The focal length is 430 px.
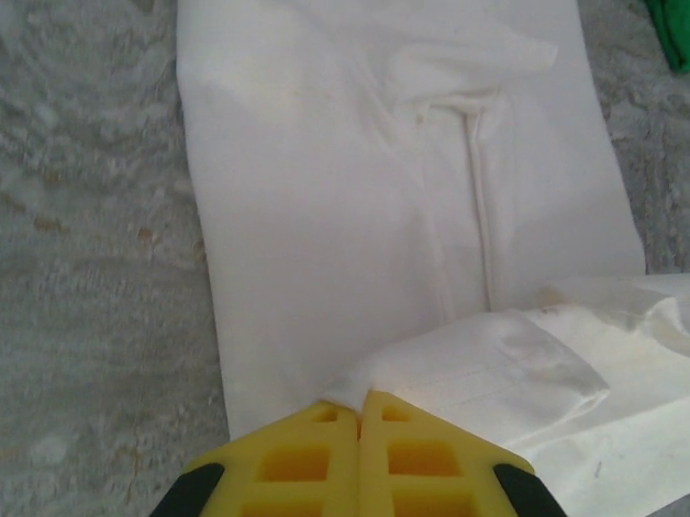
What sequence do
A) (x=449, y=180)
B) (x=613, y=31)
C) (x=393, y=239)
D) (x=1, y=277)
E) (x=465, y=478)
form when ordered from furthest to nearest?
(x=613, y=31), (x=449, y=180), (x=393, y=239), (x=1, y=277), (x=465, y=478)

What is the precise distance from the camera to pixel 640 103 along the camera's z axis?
1.121 ft

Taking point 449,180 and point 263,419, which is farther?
point 449,180

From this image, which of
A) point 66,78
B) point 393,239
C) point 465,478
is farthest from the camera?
point 393,239

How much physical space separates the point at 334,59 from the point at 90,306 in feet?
0.555

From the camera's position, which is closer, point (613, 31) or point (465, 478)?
point (465, 478)

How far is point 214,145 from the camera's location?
196mm

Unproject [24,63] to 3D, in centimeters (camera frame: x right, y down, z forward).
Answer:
(-12.8, -7.8, 17.2)

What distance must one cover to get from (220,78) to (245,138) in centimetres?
3.1

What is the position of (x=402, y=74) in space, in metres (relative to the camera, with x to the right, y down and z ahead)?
(0.033, -0.107, 0.247)

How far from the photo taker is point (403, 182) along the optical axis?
0.768ft

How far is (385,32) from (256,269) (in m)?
0.160

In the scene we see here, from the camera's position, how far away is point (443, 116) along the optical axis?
0.835ft

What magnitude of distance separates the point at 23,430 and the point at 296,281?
11.4 centimetres

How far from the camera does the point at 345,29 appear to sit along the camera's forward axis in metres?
0.238

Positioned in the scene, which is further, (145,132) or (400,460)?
(145,132)

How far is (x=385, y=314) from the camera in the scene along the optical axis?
0.214 meters

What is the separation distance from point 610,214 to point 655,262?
5.5cm

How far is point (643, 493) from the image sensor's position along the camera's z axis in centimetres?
19.5

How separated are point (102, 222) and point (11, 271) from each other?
35mm

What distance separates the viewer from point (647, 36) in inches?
14.40

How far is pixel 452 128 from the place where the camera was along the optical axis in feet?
0.838

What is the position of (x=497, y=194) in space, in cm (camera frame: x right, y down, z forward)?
(9.2, -3.9, 26.0)
